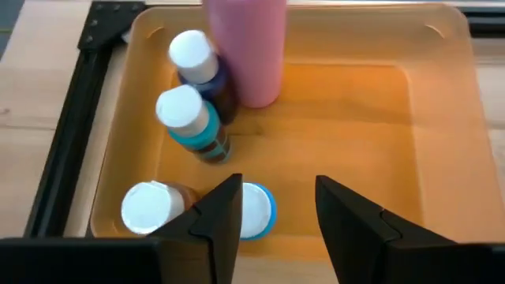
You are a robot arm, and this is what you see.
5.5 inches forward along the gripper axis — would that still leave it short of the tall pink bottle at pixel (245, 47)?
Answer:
No.
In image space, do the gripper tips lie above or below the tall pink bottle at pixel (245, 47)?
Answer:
Below.
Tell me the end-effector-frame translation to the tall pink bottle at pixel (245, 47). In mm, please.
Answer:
Left by 16 millimeters, up by 57 millimeters, forward by 72 millimeters.
